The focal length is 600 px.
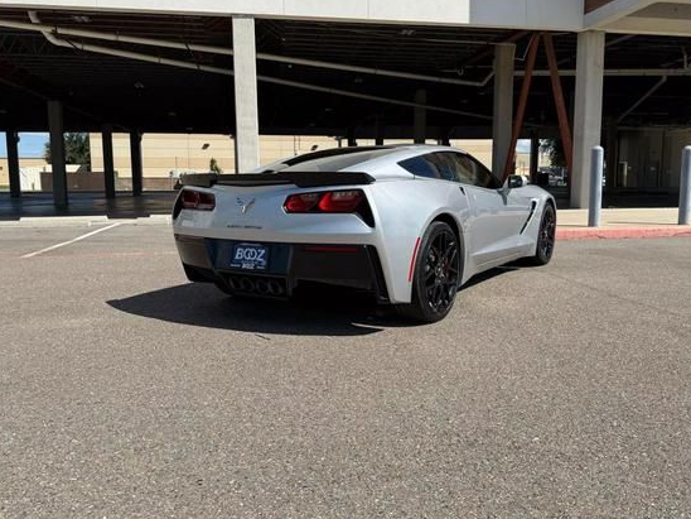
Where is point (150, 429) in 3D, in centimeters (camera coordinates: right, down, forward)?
(-91, 80, 285)

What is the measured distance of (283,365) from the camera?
3699 millimetres

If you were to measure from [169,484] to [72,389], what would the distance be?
51.2 inches

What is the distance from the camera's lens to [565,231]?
10514mm

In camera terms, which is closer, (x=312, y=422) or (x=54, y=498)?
(x=54, y=498)

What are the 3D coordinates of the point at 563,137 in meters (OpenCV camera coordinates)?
(6.62, -3.73, 18.05)

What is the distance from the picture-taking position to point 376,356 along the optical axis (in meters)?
3.86

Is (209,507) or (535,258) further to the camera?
(535,258)

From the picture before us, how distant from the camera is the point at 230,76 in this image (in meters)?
24.0

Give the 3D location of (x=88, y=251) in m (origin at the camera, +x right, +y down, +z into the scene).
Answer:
(-3.89, -0.12, 9.15)

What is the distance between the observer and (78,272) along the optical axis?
723 cm

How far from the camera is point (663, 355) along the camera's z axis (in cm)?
388

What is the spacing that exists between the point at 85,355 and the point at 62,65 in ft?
71.5

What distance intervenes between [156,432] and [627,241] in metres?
9.00

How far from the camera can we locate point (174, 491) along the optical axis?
2.31 metres

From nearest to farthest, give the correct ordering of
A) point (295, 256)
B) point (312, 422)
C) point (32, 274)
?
point (312, 422), point (295, 256), point (32, 274)

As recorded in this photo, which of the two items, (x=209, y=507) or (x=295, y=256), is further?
(x=295, y=256)

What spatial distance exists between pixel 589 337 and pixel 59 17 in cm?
1624

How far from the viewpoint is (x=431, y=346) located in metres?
4.07

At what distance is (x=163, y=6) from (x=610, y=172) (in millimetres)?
37983

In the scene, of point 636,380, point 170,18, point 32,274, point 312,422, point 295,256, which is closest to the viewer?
point 312,422

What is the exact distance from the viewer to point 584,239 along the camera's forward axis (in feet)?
33.2

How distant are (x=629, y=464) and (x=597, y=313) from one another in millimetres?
2666
